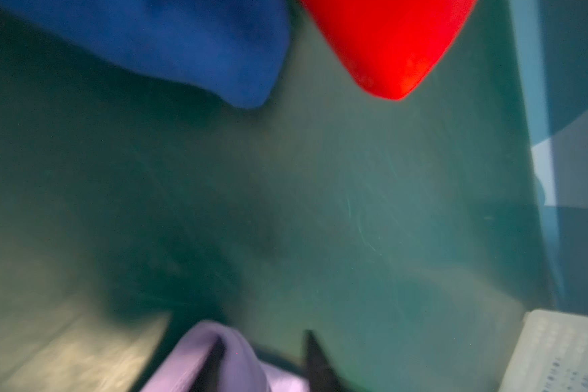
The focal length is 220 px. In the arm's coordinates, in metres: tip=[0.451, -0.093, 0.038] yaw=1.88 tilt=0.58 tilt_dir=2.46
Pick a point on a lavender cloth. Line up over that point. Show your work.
Lavender cloth: at (192, 346)
Going straight down, the gripper lands at: (240, 303)
Offset right in the picture ≈ -0.025 m
Offset up in the picture ≈ -0.011 m
Picture right, in the arm's axes = (cos(yaw), sin(yaw)) = (cos(1.88), sin(1.88)) = (-0.304, 0.953)
Picture up, in the arm's axes = (-sin(yaw), cos(yaw)) = (-0.953, -0.304)
Move = offset right × picture right + offset up × picture up = -0.025 × (-0.304, 0.953) + (-0.011) × (-0.953, -0.304) = (0.018, -0.020) m
New position = tip + move = (0.451, -0.093) + (0.018, -0.020) = (0.469, -0.113) m
Distance to move = √(0.018² + (-0.020)²) = 0.027 m
Lined up to begin with (within 0.02 m)? 0.027 ≥ 0.02, so no
